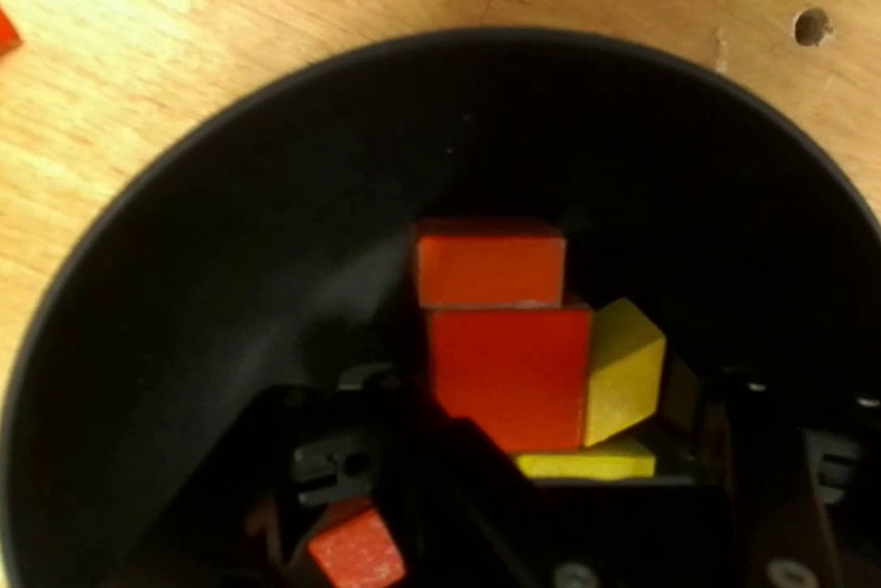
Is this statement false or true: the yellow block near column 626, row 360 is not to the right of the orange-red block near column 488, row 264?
False.
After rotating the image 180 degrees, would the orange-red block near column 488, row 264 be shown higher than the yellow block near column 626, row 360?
No.
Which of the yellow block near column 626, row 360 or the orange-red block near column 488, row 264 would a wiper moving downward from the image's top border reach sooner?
The orange-red block.
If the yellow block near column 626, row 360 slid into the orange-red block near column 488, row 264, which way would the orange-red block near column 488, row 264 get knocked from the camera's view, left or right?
Left.
